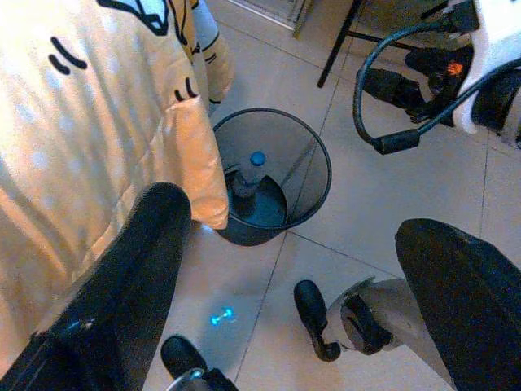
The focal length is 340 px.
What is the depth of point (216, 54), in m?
0.521
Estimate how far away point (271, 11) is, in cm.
101.9
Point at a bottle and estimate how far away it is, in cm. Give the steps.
Position in the image: (250, 174)
Opposite edges: (238, 167), (261, 180)
Span in the image = √((261 - 238)² + (180 - 167)²) = 26 px
Physical span ≈ 5.4 cm
Distance = focal length · physical span / span in the image = 340 · 5.4 / 26 = 70.6 cm
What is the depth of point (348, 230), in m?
0.841
